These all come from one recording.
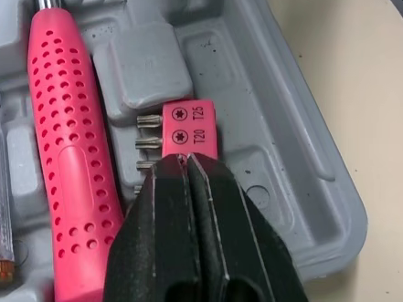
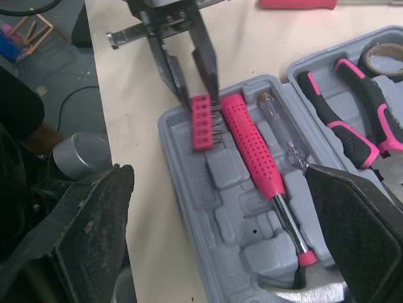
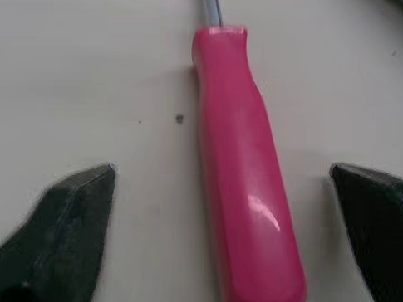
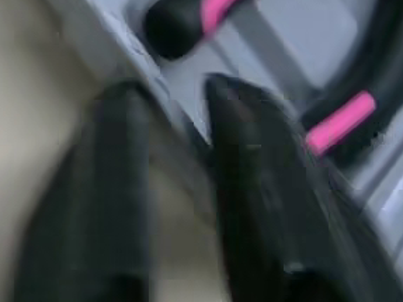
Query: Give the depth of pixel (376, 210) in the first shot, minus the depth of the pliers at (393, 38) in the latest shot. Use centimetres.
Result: -2.2 cm
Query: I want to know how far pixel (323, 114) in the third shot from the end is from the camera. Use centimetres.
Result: 21.0 cm
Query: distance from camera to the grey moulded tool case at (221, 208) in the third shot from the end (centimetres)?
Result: 19.1 cm
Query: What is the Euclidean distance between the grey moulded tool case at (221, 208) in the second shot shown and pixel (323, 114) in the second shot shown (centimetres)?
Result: 11.7 cm
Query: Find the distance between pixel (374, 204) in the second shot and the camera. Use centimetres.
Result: 6.3 cm
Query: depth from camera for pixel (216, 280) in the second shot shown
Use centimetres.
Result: 17.1 cm
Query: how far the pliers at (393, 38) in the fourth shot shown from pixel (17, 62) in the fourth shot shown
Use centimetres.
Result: 9.0 cm
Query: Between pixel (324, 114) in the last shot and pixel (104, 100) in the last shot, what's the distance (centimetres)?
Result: 5.5 cm
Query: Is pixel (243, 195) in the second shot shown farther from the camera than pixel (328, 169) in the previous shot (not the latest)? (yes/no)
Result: yes
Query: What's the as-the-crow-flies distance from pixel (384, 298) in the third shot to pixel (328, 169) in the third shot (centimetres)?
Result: 4.5 cm
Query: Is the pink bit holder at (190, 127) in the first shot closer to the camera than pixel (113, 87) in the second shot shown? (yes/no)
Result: yes
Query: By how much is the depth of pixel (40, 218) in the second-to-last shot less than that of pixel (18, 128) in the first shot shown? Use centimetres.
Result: 5.3 cm
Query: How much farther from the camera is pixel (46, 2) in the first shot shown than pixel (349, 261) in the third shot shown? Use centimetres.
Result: 4.2 cm
